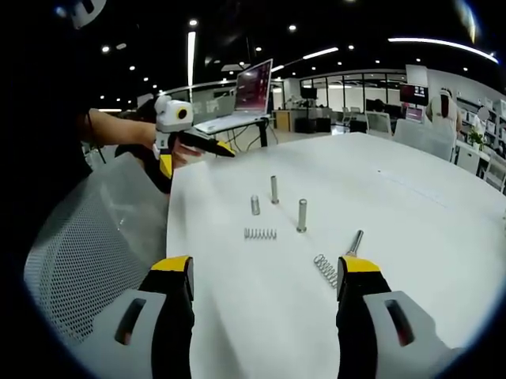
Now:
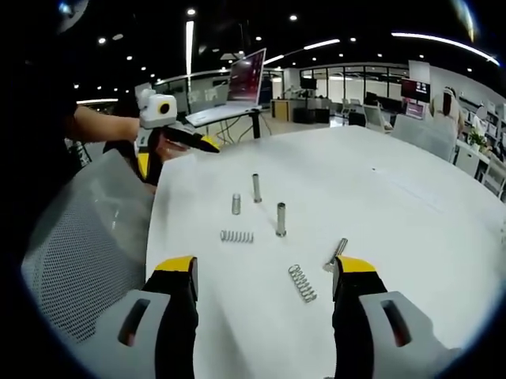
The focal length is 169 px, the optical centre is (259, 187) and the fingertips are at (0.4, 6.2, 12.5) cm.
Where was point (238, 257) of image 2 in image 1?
[261, 253]
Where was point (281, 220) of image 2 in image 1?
[302, 216]
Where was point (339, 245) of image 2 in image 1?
[357, 237]
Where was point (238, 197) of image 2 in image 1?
[256, 199]
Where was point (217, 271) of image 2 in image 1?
[238, 266]
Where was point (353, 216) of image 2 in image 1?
[364, 212]
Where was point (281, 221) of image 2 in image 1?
[302, 217]
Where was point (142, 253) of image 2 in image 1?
[159, 254]
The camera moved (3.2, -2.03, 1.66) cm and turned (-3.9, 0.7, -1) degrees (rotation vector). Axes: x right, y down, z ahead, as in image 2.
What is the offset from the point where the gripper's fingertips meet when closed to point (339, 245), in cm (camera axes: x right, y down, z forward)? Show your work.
Same point in image 1: (357, 237)
Lens distortion: large, but it mostly cancels out here
Without the rotation = (357, 237) rotated by (3.9, -0.7, 1) degrees = (352, 226)
Disparity in y = 226 - 245 = -19 px
Pixels from centre = 226 - 187 = 39 px
Depth = (focal length * move down - pixels from centre * move ahead) / disparity = (169 * (-2.03) - 39 * 1.66) / (-19) = (-343.07 - 64.74) / (-19) = -407.81 / (-19) = 21.5 cm
Right of the camera: about 11.7 cm
Down from the camera: about 8.5 cm
Offset = (right, down, depth) - fingertips = (11.7, 8.5, 21.5) - (0.4, 6.2, 12.5) = (11.3, 2.3, 9.0) cm
Would closing now pinch that exact spot? no
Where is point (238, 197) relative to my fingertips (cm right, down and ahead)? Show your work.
Same point in image 1: (256, 199)
Lens distortion: small
Without the rotation = (256, 199) rotated by (3.9, -0.7, 1) degrees = (254, 187)
Disparity in x = 254 - 238 = 16 px
Pixels from centre = 254 - 259 = -5 px
Depth = (focal length * move right - pixels from centre * move ahead) / disparity = (169 * 3.2 - (-5) * 1.66) / 16 = (540.8 - (-8.3)) / 16 = 549.1 / 16 = 34.3 cm
Right of the camera = (x - centre x) * depth / focal length = (238 - 259) * 34.3 / 169 = -4.3 cm
Down from the camera = (y - centre y) * depth / focal length = (197 - 187) * 34.3 / 169 = 2.0 cm
Offset = (right, down, depth) - fingertips = (-4.3, 2.0, 34.3) - (0.4, 6.2, 12.5) = (-4.7, -4.2, 21.8) cm
Would closing now pinch that exact spot? no
